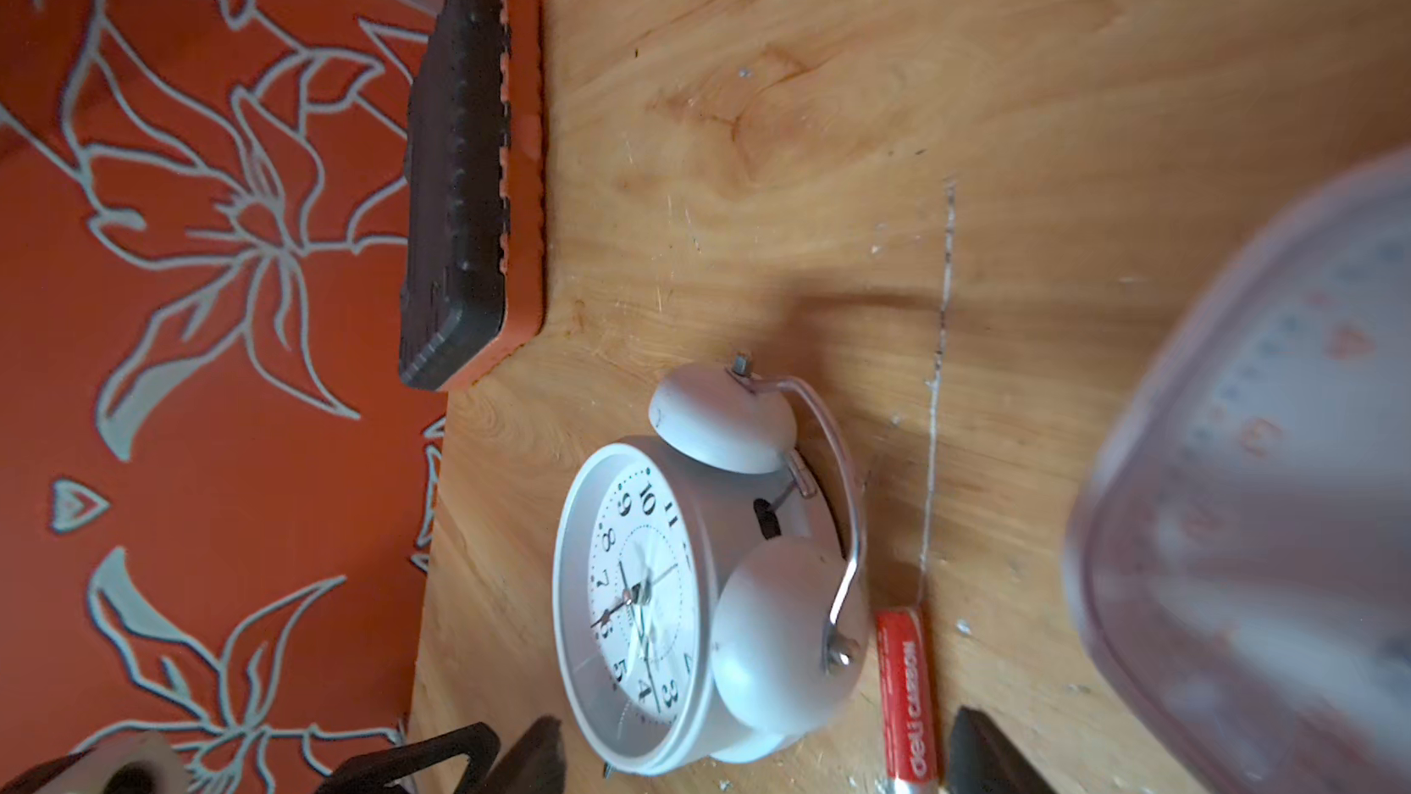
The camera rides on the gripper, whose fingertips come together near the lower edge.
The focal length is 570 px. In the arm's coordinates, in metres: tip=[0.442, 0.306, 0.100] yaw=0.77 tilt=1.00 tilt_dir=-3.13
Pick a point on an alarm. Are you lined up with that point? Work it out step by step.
Alarm: at (709, 583)
Going straight down, the gripper lands at: (1000, 663)
Offset right in the image ≈ -0.056 m
Offset up in the image ≈ 0.018 m
Image right, in the arm's axes = (cos(yaw), sin(yaw)) = (cos(0.77), sin(0.77)) = (0.718, 0.696)
Image up, in the arm's axes = (-sin(yaw), cos(yaw)) = (-0.696, 0.718)
Move = offset right * image right + offset up * image up = -0.056 * (0.718, 0.696) + 0.018 * (-0.696, 0.718) = (-0.053, -0.026) m
New position = tip + move = (0.442, 0.306) + (-0.053, -0.026) = (0.389, 0.280) m
Distance to move = sqrt((-0.053)^2 + (-0.026)^2) = 0.059 m
Lined up (within 0.02 m)? 0.059 >= 0.02, so no
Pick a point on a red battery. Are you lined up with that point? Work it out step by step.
Red battery: at (901, 642)
Going straight down, the gripper lands at: (1000, 663)
Offset right in the image ≈ -0.023 m
Offset up in the image ≈ 0.002 m
Image right, in the arm's axes = (cos(yaw), sin(yaw)) = (cos(0.77), sin(0.77)) = (0.718, 0.696)
Image up, in the arm's axes = (-sin(yaw), cos(yaw)) = (-0.696, 0.718)
Move = offset right * image right + offset up * image up = -0.023 * (0.718, 0.696) + 0.002 * (-0.696, 0.718) = (-0.018, -0.015) m
New position = tip + move = (0.442, 0.306) + (-0.018, -0.015) = (0.424, 0.291) m
Distance to move = sqrt((-0.018)^2 + (-0.015)^2) = 0.023 m
Lined up (within 0.02 m)? 0.023 >= 0.02, so no
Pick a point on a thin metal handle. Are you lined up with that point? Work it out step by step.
Thin metal handle: at (839, 650)
Going straight down, the gripper lands at: (1000, 663)
Offset right in the image ≈ -0.026 m
Offset up in the image ≈ 0.004 m
Image right, in the arm's axes = (cos(yaw), sin(yaw)) = (cos(0.77), sin(0.77)) = (0.718, 0.696)
Image up, in the arm's axes = (-sin(yaw), cos(yaw)) = (-0.696, 0.718)
Move = offset right * image right + offset up * image up = -0.026 * (0.718, 0.696) + 0.004 * (-0.696, 0.718) = (-0.021, -0.015) m
New position = tip + move = (0.442, 0.306) + (-0.021, -0.015) = (0.421, 0.291) m
Distance to move = sqrt((-0.021)^2 + (-0.015)^2) = 0.026 m
Lined up (within 0.02 m)? 0.026 >= 0.02, so no
